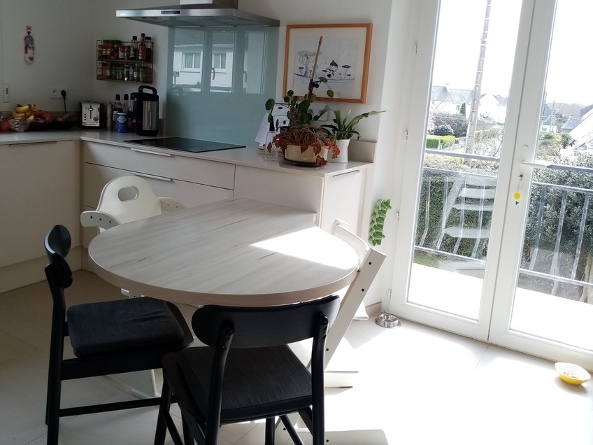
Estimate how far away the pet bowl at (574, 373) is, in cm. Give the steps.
Edge pixels: (554, 365), (590, 377)
True size ≈ 18.4 cm
Size in the image = √((590 − 554)² + (377 − 365)²) = 38 px
Focal length ≈ 540 px
Distance = focal length × true size / size in the image = 540 × 18.4 / 38 = 261.5 cm
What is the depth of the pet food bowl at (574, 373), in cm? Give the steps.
Edge pixels: (554, 365), (590, 377)
True size ≈ 18.4 cm
Size in the image = √((590 − 554)² + (377 − 365)²) = 38 px
Distance = focal length × true size / size in the image = 540 × 18.4 / 38 = 261.5 cm
